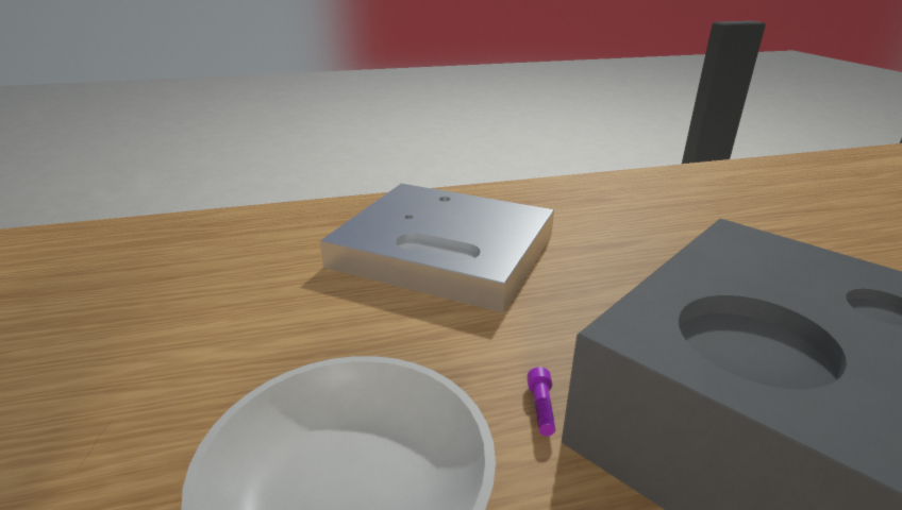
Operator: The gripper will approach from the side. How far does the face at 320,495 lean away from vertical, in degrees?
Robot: 90
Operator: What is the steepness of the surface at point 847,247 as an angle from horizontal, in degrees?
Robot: 0
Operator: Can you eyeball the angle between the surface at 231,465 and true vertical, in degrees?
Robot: 45
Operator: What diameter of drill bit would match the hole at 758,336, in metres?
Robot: 0.045
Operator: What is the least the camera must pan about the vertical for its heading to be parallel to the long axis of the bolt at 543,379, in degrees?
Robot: 2
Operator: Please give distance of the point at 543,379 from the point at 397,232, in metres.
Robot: 0.123
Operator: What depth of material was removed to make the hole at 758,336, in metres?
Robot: 0.008
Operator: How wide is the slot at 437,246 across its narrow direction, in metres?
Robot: 0.019
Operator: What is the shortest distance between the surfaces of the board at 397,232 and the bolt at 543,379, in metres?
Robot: 0.048
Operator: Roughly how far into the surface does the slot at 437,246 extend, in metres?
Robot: 0.004
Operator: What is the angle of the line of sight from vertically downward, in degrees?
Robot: 61
